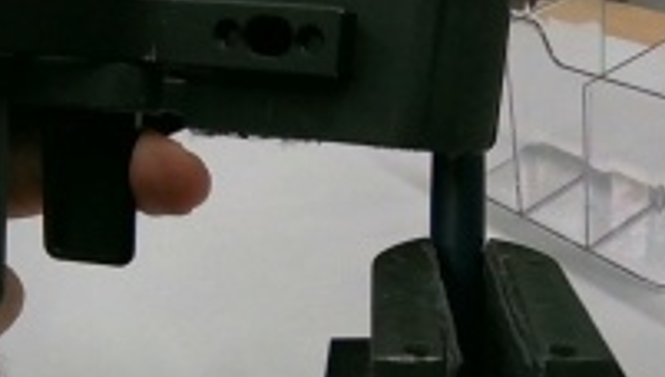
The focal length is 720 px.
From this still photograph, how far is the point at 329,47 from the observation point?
0.267 feet

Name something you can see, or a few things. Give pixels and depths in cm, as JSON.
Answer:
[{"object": "organizer", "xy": [630, 110], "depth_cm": 25.0}]

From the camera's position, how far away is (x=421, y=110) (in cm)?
7.4

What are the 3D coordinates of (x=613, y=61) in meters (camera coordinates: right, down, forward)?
(0.126, -0.057, 0.316)

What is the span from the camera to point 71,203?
146 mm

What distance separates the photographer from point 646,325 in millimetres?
262

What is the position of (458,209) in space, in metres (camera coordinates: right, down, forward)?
(0.016, 0.003, 0.088)

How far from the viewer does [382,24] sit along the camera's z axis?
77 mm

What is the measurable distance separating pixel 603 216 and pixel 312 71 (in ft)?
0.756

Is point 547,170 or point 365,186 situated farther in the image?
point 365,186

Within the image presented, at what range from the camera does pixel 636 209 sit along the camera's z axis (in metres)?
0.269

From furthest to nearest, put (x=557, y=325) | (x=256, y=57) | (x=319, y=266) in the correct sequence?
(x=319, y=266)
(x=256, y=57)
(x=557, y=325)

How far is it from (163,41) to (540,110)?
224 mm

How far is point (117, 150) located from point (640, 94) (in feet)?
0.590

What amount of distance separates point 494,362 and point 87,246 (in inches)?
3.77

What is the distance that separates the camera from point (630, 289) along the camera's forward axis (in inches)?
11.07

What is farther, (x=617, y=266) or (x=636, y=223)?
(x=617, y=266)

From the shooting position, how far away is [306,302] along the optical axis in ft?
1.053
